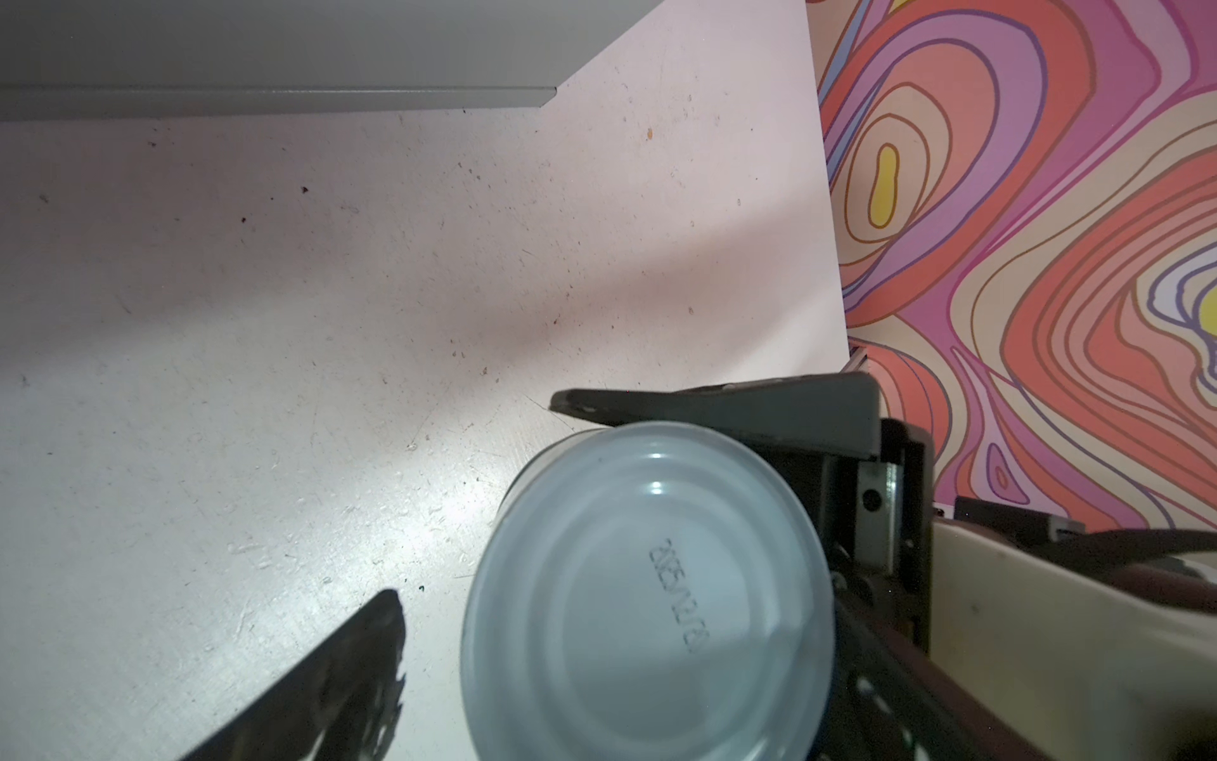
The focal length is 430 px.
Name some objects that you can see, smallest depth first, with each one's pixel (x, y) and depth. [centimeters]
- gray metal box: [374, 28], 14.9 cm
- colorful patterned rug: [1023, 194], 46.4 cm

